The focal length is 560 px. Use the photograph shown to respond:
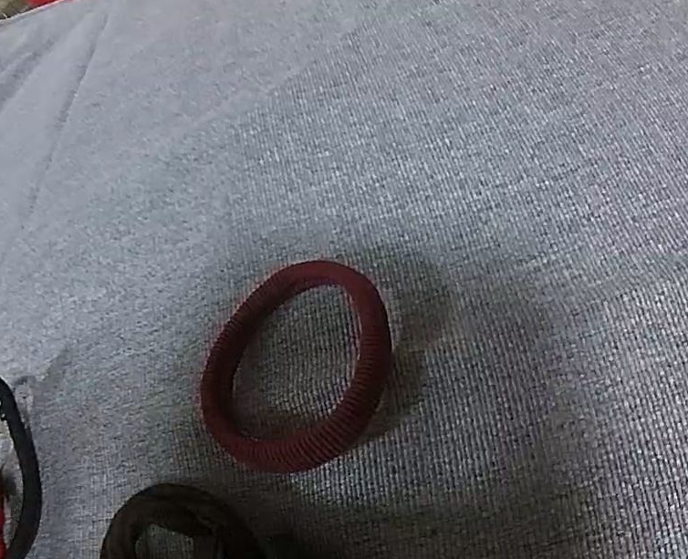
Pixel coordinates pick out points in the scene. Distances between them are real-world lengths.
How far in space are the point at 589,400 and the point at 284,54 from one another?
0.553ft

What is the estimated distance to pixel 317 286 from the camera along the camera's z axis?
0.145 meters

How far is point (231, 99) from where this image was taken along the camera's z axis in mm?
208

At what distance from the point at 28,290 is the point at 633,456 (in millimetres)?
222

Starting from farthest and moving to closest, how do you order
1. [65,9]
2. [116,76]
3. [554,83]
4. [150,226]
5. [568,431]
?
[65,9]
[116,76]
[150,226]
[554,83]
[568,431]

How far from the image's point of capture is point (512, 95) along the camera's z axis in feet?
0.502

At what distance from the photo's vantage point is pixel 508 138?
14.6cm

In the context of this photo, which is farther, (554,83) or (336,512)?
(554,83)

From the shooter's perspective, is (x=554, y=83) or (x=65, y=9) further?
(x=65, y=9)

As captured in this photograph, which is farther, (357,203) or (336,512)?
(357,203)

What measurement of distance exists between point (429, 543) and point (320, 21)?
0.194 meters

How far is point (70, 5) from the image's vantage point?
1.448ft

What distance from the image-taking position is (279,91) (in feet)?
0.645

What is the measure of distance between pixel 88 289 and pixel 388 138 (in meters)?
0.116

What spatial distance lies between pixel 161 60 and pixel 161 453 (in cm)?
20.6

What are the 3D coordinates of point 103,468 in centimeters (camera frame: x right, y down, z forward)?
(-6.9, 5.3, 14.3)

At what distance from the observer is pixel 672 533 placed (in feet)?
0.277

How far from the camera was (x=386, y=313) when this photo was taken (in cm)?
13.3

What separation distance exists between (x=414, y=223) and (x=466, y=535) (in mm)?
77

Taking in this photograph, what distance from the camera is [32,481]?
0.150 metres

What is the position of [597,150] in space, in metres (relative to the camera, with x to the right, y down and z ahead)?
(0.066, -0.036, 0.134)

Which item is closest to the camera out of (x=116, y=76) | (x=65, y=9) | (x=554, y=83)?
(x=554, y=83)

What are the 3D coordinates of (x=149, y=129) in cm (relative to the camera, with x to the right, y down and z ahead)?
(-8.0, -6.8, 22.6)
